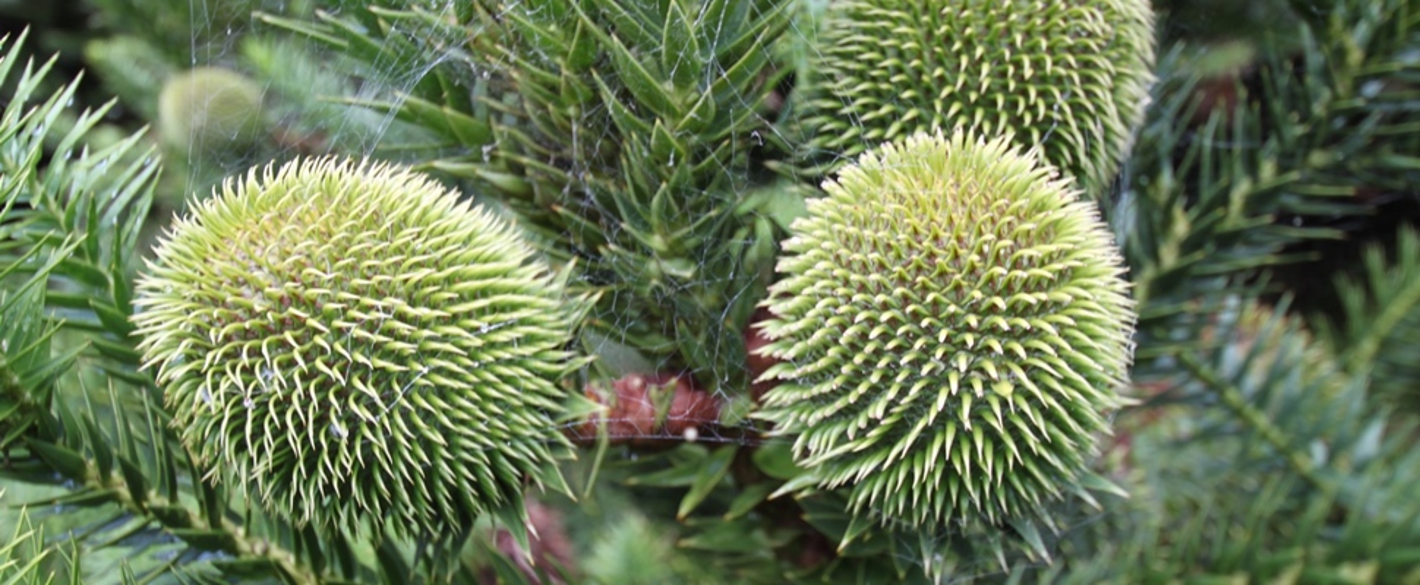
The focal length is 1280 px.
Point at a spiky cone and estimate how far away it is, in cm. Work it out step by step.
Pixel: (359, 347)
Edge pixels: (148, 268), (565, 443)
Size in pixels = √((565 − 148)² + (443 − 268)²) = 452 px
Actual size ≈ 13.5 cm
Distance from the camera = focal length × actual size / size in pixels = 1280 × 13.5 / 452 = 38.2 cm
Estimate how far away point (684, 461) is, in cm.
48.2
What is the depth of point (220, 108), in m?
0.56
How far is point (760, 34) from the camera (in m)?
0.42
